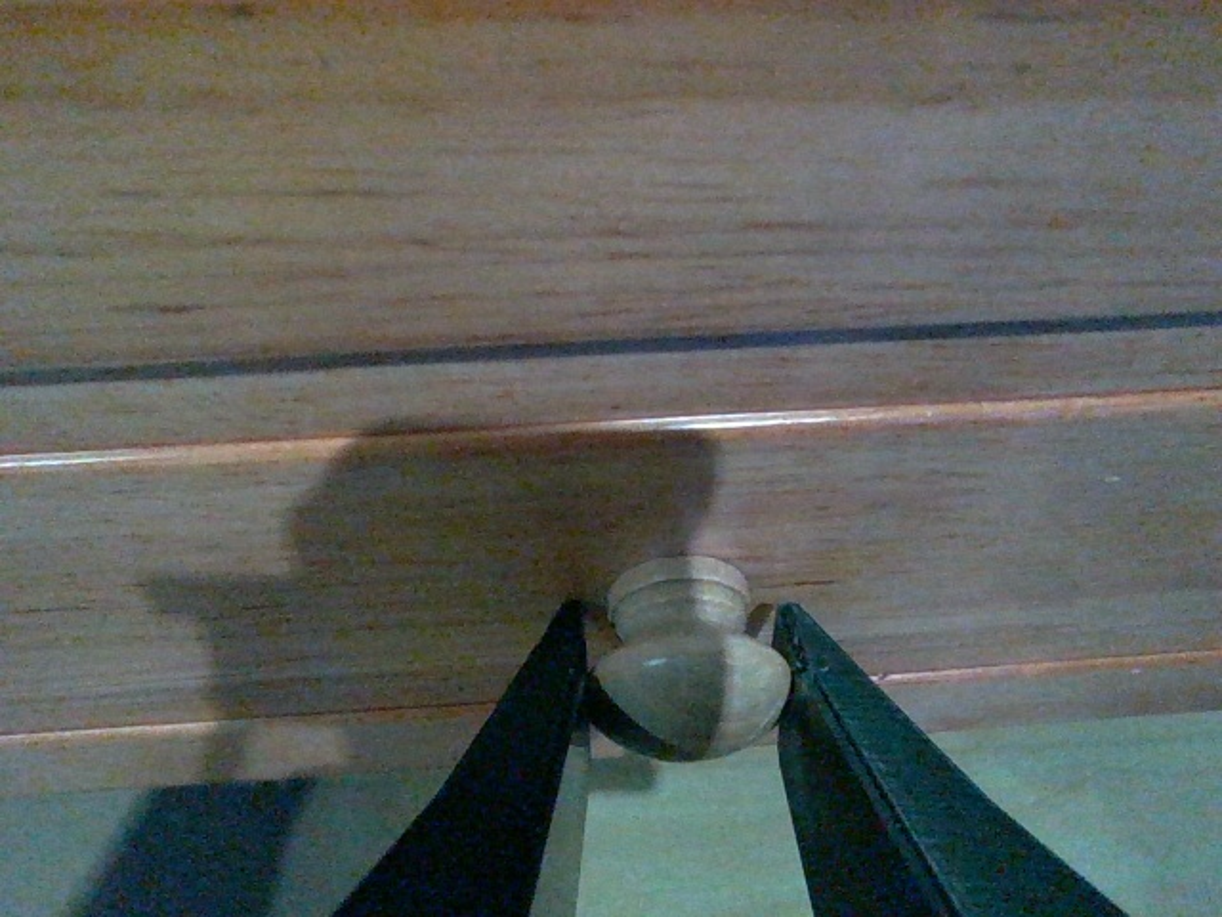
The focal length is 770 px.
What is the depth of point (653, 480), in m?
0.082
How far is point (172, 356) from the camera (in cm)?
6.6
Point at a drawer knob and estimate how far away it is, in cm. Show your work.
Position in the image: (688, 677)
Endpoints: (669, 558), (709, 757)
Size in the image = sqrt((709 - 669)^2 + (757 - 558)^2) = 203 px
Actual size ≈ 2.3 cm
Distance = focal length * actual size / size in the image = 770 * 2.3 / 203 = 8.7 cm
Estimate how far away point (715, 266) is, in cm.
6.4
